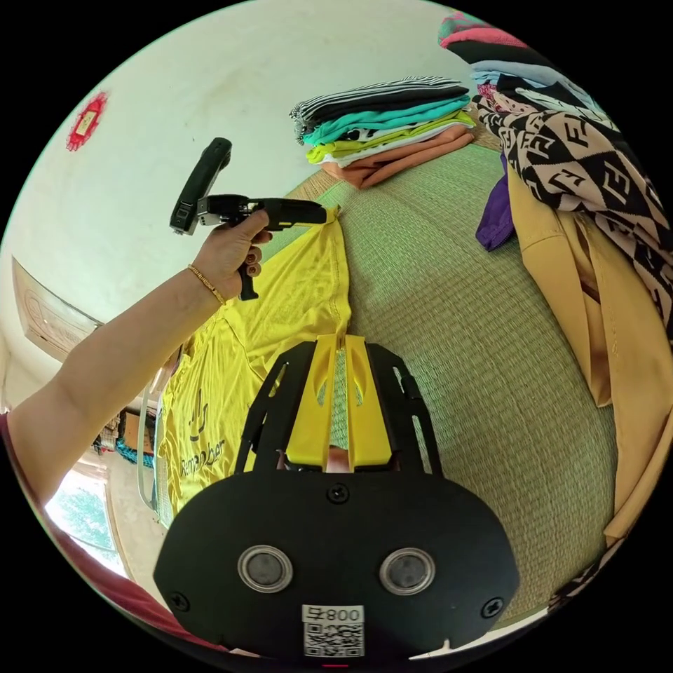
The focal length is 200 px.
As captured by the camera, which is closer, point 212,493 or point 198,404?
point 212,493

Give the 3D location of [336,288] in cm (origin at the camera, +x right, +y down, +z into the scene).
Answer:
(-0.5, -6.6, 23.7)

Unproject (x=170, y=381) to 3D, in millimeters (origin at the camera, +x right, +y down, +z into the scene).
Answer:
(-700, 161, 617)

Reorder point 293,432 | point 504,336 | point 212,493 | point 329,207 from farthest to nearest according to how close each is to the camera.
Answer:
1. point 329,207
2. point 504,336
3. point 293,432
4. point 212,493

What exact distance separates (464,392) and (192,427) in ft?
1.820

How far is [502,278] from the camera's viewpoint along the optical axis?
0.128m

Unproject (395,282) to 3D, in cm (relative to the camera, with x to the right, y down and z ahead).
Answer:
(5.8, -6.1, 19.4)

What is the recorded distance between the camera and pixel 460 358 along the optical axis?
13.4 centimetres

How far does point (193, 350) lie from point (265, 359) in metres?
0.473

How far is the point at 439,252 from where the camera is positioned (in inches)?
6.83

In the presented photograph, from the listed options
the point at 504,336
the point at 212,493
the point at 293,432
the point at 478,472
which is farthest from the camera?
the point at 504,336

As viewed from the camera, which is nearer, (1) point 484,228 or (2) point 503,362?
(2) point 503,362

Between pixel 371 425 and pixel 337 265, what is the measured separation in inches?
9.13

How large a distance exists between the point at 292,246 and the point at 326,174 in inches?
13.00

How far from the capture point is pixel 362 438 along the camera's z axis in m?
0.065

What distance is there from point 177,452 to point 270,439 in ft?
2.124

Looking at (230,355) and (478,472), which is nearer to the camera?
(478,472)

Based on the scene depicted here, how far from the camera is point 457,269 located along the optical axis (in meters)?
0.157

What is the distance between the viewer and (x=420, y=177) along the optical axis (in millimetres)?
233

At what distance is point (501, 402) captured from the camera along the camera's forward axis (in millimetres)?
105

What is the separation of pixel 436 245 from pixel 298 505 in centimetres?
22.9

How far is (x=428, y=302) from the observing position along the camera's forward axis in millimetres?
165

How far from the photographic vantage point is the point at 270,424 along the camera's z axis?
68 millimetres
